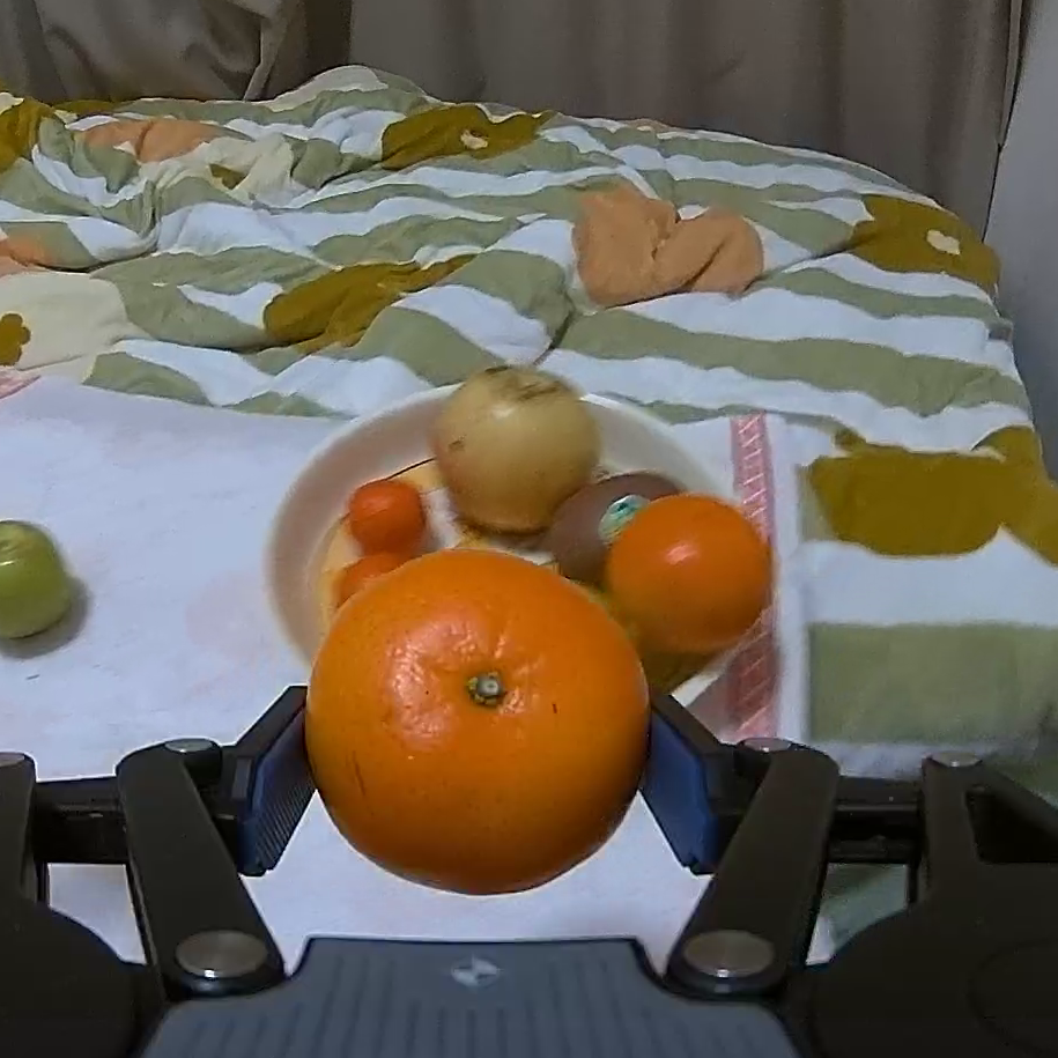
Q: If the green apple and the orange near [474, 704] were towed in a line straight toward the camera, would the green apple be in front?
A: no
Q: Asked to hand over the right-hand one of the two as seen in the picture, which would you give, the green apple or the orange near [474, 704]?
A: the orange
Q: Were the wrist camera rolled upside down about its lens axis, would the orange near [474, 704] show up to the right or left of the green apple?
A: left
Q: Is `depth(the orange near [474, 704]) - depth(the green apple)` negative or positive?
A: negative
